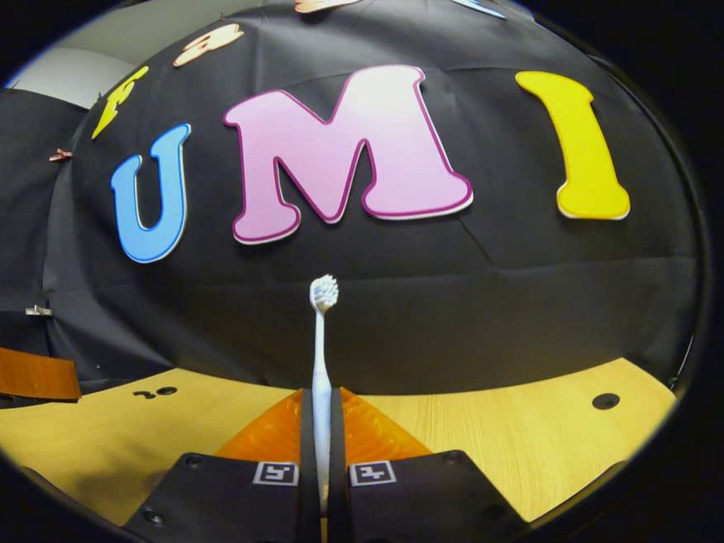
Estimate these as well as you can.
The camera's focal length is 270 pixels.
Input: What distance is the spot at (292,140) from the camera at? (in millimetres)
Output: Around 352 mm.
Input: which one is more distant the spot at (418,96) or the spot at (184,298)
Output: My answer is the spot at (184,298).
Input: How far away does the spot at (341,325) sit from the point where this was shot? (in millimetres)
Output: Maybe 407 mm.
